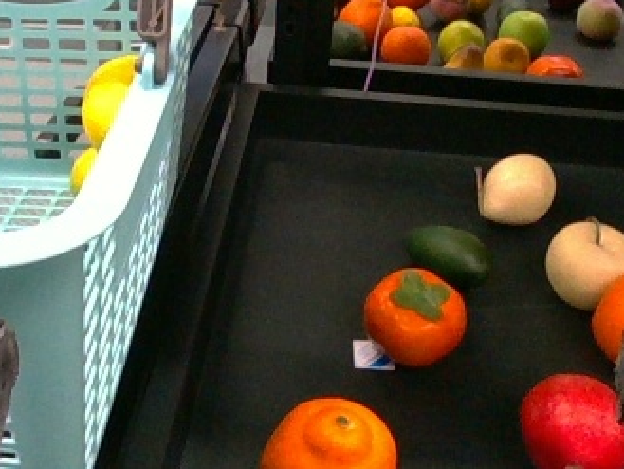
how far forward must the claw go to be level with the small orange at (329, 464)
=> 25.1 cm
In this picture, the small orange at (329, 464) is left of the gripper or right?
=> Right
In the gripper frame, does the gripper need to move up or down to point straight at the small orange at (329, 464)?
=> Down
